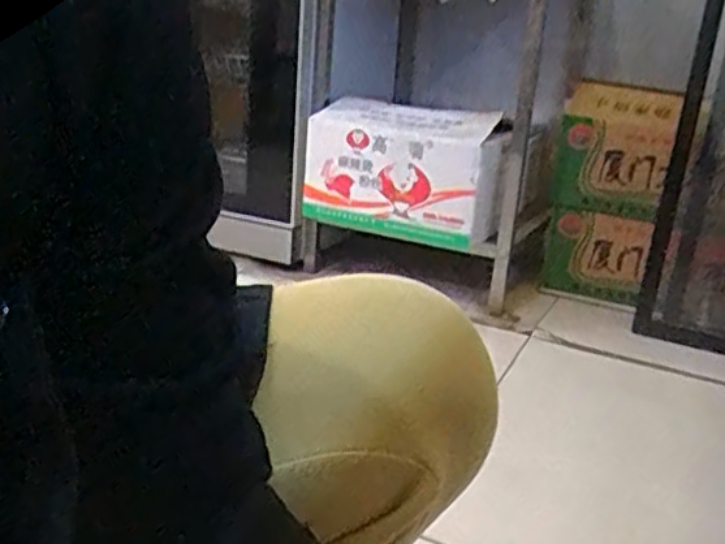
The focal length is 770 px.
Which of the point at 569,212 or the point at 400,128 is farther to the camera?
the point at 569,212

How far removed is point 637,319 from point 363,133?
0.626m

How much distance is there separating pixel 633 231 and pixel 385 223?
460 mm

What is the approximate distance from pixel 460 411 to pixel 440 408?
1.5 centimetres

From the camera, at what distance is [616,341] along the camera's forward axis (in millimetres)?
1517

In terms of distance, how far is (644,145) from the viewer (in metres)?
1.470

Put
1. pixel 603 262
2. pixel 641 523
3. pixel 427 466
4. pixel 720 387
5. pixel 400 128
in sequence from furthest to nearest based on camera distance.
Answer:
pixel 603 262 > pixel 400 128 > pixel 720 387 > pixel 641 523 > pixel 427 466

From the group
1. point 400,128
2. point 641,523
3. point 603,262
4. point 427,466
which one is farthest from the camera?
point 603,262

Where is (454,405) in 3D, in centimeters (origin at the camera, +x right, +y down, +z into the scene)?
(4.9, 7.0, 40.7)

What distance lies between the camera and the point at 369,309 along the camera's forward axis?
16.70 inches

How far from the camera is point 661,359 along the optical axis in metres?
1.375

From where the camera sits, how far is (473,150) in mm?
1337

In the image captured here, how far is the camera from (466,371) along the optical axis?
413 mm

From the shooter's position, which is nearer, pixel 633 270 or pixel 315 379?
pixel 315 379

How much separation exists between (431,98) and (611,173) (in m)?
0.507

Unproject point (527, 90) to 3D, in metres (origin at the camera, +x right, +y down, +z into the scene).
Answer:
(0.325, -0.357, 1.519)

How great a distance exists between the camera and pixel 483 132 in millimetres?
1348

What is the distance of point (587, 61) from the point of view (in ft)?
5.384

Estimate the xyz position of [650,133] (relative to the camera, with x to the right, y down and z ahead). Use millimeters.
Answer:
(544, -262, 1461)

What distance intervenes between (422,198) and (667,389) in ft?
1.696

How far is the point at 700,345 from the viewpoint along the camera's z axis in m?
1.376

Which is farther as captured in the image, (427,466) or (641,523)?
(641,523)

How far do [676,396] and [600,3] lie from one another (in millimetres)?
1000
